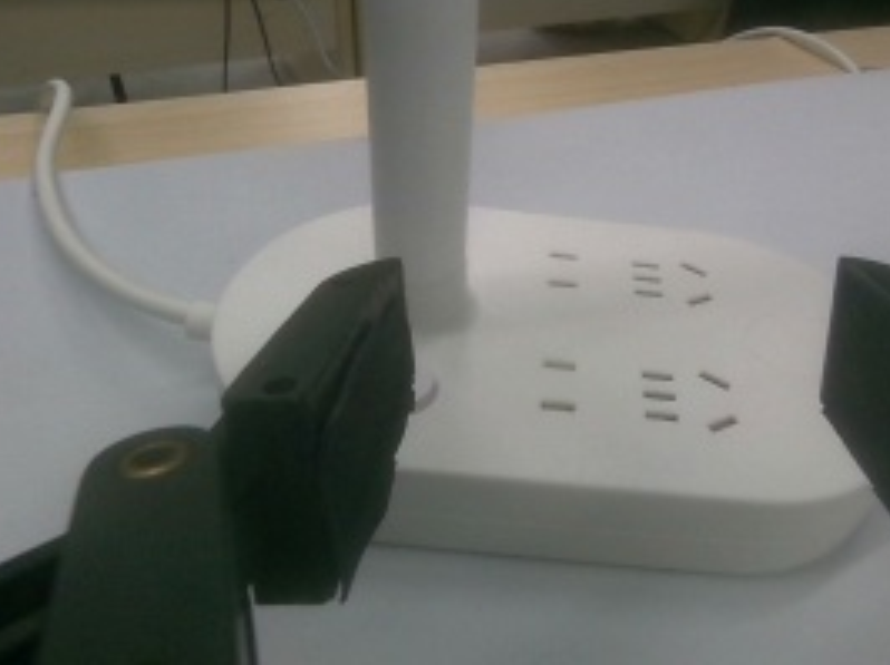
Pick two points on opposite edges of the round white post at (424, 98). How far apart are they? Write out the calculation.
Physical size ≈ 2.1 cm
Edge pixels: (369, 98), (473, 98)
Apparent size = 473 - 369 = 104 px
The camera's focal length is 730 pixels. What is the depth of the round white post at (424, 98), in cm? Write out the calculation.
Depth = focal length · physical size / apparent size = 730 · 2.1 / 104 = 14.7 cm
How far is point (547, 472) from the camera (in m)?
0.153
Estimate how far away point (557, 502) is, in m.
0.155
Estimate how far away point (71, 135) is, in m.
0.330
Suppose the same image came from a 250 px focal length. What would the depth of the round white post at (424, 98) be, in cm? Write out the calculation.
Depth = focal length · physical size / apparent size = 250 · 2.1 / 104 = 5.0 cm
